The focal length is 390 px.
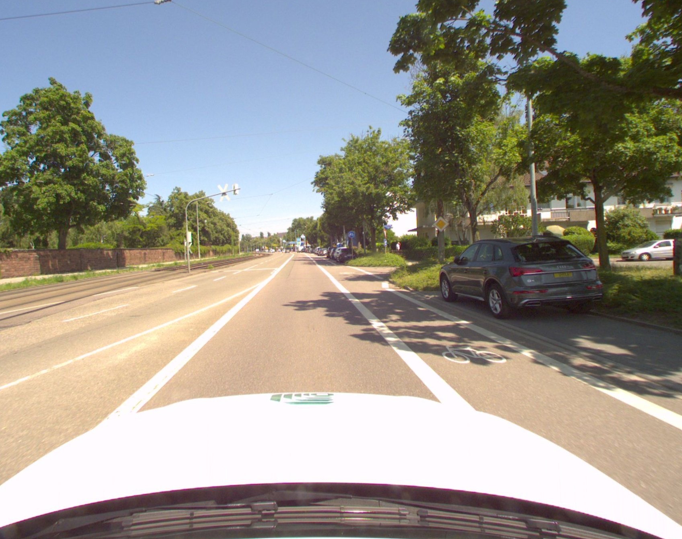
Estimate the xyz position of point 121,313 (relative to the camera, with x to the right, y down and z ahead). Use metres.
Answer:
(-5.73, 1.14, 9.66)

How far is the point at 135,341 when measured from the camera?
21.5 ft

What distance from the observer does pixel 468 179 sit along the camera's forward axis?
57.0ft

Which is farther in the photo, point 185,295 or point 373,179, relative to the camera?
point 373,179

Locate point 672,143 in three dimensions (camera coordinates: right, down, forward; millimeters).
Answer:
(12057, -4641, 15649)

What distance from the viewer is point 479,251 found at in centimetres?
967

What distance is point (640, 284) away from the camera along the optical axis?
8.71 metres

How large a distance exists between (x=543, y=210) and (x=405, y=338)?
37.5 m

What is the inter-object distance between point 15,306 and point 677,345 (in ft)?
54.0

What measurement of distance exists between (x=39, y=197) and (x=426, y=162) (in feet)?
89.4

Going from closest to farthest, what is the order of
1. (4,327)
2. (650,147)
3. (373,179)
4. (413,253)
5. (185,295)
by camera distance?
(4,327) → (185,295) → (650,147) → (373,179) → (413,253)

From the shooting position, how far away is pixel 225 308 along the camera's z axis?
10077mm

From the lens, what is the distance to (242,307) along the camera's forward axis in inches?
402

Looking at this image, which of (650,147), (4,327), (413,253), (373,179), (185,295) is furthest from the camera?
(413,253)

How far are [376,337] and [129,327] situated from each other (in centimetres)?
518

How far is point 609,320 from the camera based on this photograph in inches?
315

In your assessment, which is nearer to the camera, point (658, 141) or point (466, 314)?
point (466, 314)

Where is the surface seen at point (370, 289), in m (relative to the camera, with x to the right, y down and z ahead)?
(1.01, 0.71, 15.03)

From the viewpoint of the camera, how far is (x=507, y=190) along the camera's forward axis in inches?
1207

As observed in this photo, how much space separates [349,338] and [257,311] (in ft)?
11.5

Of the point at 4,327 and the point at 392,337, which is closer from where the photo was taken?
the point at 392,337

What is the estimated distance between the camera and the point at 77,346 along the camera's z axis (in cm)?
635

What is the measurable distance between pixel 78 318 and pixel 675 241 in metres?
19.6
